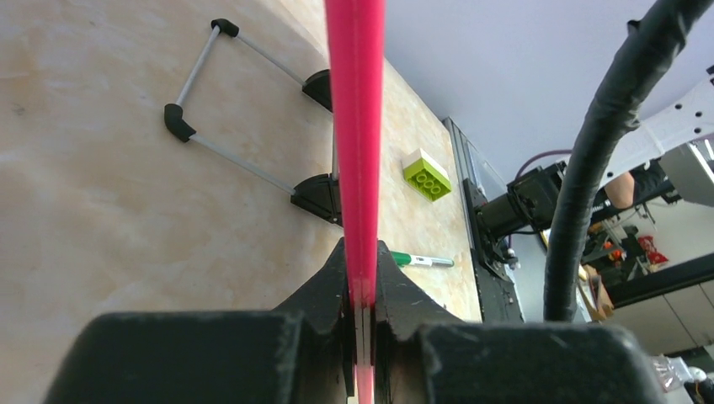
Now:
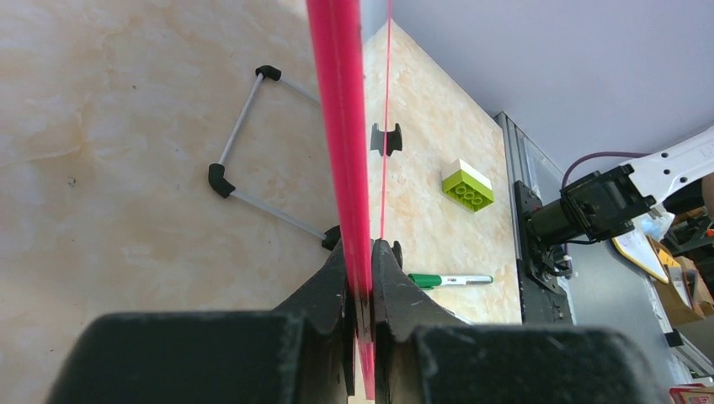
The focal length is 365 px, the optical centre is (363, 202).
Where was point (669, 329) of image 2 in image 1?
[590, 319]
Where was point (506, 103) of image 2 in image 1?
[452, 108]
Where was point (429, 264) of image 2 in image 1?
[398, 244]
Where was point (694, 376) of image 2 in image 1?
hidden
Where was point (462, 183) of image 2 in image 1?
[423, 170]
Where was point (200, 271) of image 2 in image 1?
[174, 225]
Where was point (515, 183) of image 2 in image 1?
[464, 180]
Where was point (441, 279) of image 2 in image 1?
[411, 258]
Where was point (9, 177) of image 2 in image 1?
out of view
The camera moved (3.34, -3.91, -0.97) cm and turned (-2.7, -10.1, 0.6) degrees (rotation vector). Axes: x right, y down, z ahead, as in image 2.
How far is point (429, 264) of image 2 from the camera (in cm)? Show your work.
In image 1: (398, 244)
Lens distortion: small
Without the rotation = (398, 244) rotated by (2.7, 10.1, -0.6) degrees = (465, 227)
Parallax in y = 227 - 264 = -37 px
Pixels from centre = 227 - 202 = 25 px
Depth = (focal length * move down - pixels from centre * move ahead) / parallax = (365 * (-3.91) - 25 * (-0.97)) / (-37) = (-1427.15 - (-24.25)) / (-37) = -1402.9 / (-37) = 37.9 cm
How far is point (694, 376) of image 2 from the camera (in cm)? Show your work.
In image 1: hidden, so can't triangulate
Depth by eye: about 77.4 cm
